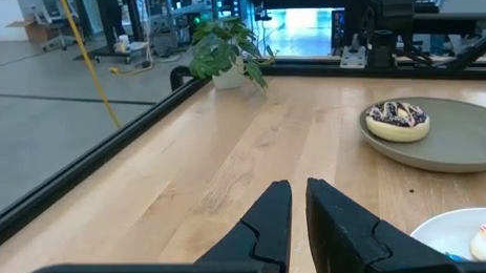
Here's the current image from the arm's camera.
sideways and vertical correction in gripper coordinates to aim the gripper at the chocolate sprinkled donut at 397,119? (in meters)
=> Move 0.16 m to the right and 0.08 m down.
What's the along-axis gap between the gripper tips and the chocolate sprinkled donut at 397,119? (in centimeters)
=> Still 32 cm.
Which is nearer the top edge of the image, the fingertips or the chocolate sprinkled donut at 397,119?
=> The chocolate sprinkled donut at 397,119 is closer to the top edge than the fingertips.
